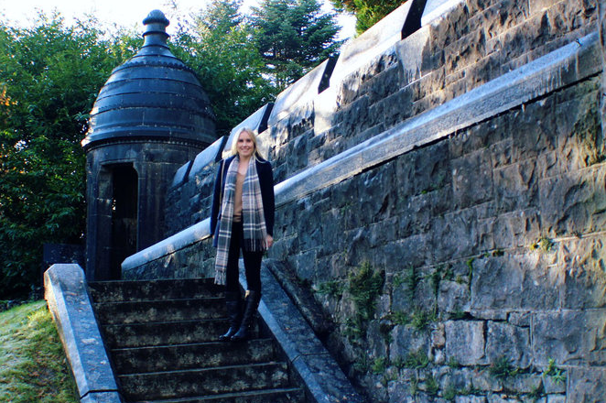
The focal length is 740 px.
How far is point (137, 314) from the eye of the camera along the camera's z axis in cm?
601

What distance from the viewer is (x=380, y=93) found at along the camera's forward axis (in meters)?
5.89

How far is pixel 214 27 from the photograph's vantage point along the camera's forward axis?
40.0 metres

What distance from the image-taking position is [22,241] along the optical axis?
13.5 metres

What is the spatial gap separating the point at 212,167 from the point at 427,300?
564cm

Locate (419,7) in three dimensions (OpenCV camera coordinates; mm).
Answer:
(932, -1546, 5846)

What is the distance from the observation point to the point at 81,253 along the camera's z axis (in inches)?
524

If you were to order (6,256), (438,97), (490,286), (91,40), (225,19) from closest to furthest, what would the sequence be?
(490,286) → (438,97) → (6,256) → (91,40) → (225,19)

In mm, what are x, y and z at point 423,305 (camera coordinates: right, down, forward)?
(784, 676, 4788)

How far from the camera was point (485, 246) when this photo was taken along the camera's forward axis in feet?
14.1

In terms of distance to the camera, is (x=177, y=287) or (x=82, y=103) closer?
(x=177, y=287)

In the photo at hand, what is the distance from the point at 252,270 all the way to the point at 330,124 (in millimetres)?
1725

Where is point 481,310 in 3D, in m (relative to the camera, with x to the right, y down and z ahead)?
(1.03, 0.63, 4.26)

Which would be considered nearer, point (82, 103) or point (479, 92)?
point (479, 92)

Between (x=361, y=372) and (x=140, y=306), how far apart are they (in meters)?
1.90

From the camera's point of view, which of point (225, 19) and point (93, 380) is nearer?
point (93, 380)

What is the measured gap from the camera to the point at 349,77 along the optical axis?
6.35 meters

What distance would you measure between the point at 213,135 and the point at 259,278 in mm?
7590

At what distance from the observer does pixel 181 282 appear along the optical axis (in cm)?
648

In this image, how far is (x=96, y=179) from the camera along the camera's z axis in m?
12.5

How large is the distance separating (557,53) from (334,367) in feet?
9.00

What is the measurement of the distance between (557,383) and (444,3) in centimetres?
285

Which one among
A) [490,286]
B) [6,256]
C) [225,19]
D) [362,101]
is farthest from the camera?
[225,19]
